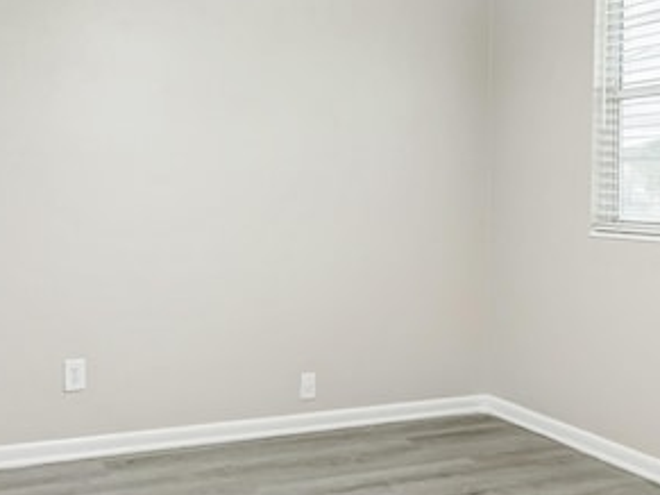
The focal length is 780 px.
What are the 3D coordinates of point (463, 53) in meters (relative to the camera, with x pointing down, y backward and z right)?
(-1.01, -4.05, 0.68)

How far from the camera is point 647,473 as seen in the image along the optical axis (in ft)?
10.9

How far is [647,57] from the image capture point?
3.39 m

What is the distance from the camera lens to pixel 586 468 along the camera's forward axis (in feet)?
11.2

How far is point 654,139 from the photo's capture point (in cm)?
339

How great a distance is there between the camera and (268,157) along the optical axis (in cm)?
360

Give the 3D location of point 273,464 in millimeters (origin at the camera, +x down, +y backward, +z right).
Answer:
(888, -3312, -245)

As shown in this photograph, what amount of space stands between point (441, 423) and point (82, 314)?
183 cm

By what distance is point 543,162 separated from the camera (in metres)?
3.84

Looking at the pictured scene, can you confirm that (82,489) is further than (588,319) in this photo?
No

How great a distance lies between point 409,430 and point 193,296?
4.03ft

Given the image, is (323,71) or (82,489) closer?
(82,489)

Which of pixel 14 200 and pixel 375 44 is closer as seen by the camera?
pixel 14 200

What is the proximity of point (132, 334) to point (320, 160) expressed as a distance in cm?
119

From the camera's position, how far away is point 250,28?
3.50m

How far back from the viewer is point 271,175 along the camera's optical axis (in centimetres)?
362

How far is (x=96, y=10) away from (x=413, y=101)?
5.30 feet

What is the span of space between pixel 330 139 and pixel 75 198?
123 cm

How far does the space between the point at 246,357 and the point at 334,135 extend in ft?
3.70

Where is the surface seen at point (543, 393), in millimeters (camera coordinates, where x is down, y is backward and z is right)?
(686, -3910, 1003)

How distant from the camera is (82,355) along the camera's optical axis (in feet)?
10.8
